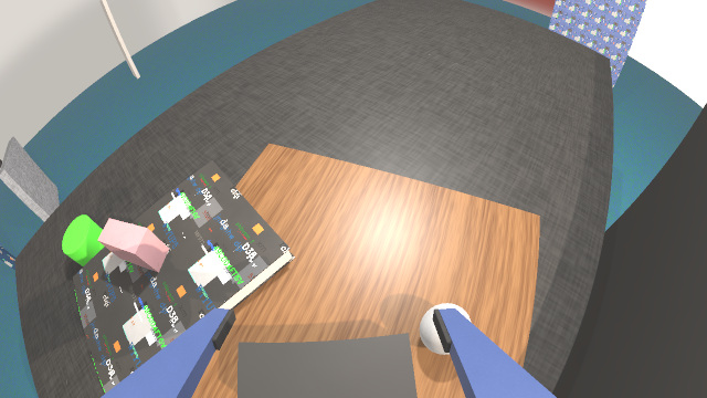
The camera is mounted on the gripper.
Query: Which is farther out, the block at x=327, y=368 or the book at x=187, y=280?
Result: The book
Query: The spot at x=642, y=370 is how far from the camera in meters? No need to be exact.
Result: ~0.31 m
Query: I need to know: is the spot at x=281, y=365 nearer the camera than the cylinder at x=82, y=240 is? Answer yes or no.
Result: Yes
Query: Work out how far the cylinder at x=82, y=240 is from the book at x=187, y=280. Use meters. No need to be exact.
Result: ~0.18 m
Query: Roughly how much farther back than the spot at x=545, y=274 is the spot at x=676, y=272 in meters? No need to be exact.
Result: ~0.12 m
